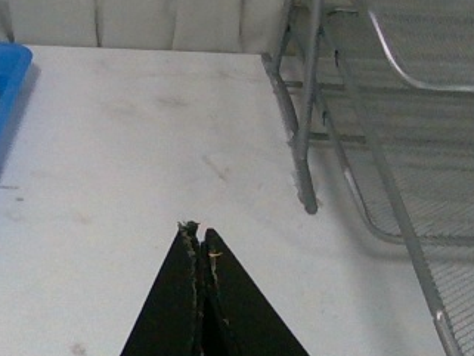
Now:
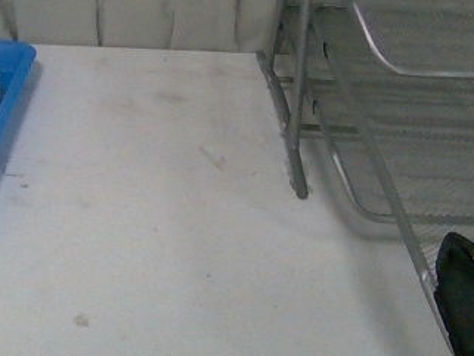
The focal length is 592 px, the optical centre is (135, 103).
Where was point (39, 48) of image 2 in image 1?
[35, 49]
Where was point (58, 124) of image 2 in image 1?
[55, 132]
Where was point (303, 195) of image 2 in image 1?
[312, 210]
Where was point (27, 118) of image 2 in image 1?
[22, 126]
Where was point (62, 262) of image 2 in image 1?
[58, 284]
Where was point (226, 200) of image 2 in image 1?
[231, 215]
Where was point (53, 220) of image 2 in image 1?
[49, 238]
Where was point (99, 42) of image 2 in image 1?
[98, 42]
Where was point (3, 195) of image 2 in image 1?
out of view
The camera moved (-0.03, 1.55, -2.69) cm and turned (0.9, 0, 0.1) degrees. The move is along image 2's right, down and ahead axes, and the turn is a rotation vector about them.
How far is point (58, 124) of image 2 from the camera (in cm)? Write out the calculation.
In image 1: (55, 132)
Lens distortion: small
Without the rotation = (55, 132) rotated by (-0.9, 0, -0.1) degrees = (55, 141)
Disparity in y = 141 − 124 = 17 px
Pixels from centre = 141 − 103 = 38 px
Depth = (focal length × move down − pixels from centre × move ahead) / disparity = (592 × 1.55 − 38 × (-2.69)) / 17 = (917.6 − (-102.22)) / 17 = 1019.82 / 17 = 60.0 cm
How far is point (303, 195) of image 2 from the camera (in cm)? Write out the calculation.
In image 1: (312, 210)
Lens distortion: small
Without the rotation = (312, 210) rotated by (-0.9, 0, -0.1) degrees = (313, 219)
Disparity in y = 219 − 195 = 24 px
Pixels from centre = 219 − 103 = 116 px
Depth = (focal length × move down − pixels from centre × move ahead) / disparity = (592 × 1.55 − 116 × (-2.69)) / 24 = (917.6 − (-312.04)) / 24 = 1229.64 / 24 = 51.2 cm
